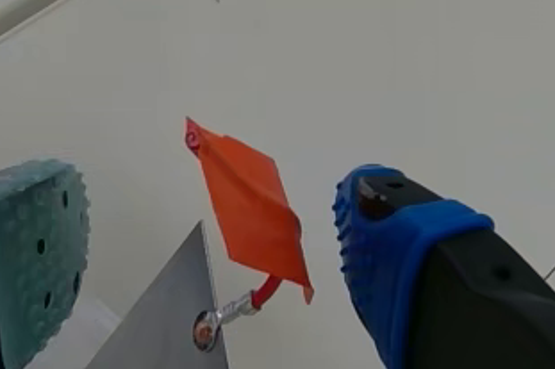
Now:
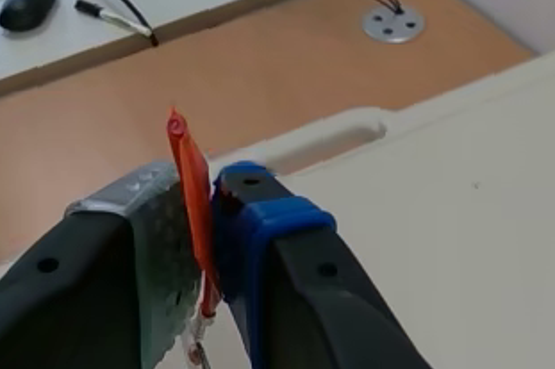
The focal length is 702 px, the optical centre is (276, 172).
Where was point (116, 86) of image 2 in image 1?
out of view
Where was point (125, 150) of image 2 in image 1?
out of view
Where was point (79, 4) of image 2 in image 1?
out of view
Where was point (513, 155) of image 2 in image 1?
out of view
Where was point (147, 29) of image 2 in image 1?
out of view
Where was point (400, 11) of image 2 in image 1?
out of view
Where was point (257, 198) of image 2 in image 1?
on the gripper
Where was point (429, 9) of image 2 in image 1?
out of view
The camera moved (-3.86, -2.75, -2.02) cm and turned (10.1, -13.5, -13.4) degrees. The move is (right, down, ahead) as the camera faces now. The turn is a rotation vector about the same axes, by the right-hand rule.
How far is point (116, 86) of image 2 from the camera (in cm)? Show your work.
Same point in image 1: out of view, so can't triangulate
Depth by eye ≈ 82.6 cm
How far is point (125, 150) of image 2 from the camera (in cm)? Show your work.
Same point in image 1: out of view, so can't triangulate
Depth by eye ≈ 74.9 cm
